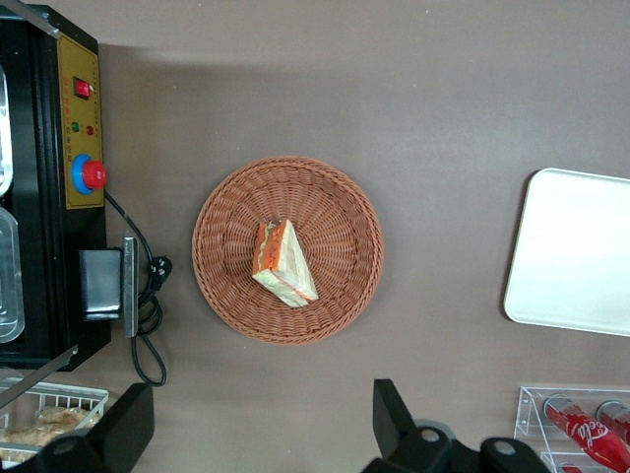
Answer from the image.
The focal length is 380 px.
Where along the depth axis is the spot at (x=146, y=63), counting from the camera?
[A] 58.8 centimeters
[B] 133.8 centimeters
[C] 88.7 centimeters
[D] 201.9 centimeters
A
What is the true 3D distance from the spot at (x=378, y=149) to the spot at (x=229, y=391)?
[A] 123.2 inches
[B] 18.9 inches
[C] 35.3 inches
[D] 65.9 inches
B
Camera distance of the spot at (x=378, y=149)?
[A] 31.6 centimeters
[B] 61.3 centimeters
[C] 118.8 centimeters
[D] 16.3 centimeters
B
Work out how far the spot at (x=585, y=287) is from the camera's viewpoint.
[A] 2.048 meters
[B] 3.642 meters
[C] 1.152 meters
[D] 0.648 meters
D
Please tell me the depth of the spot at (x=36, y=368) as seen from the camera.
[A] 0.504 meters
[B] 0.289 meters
A
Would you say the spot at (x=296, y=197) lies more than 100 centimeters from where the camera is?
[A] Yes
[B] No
B
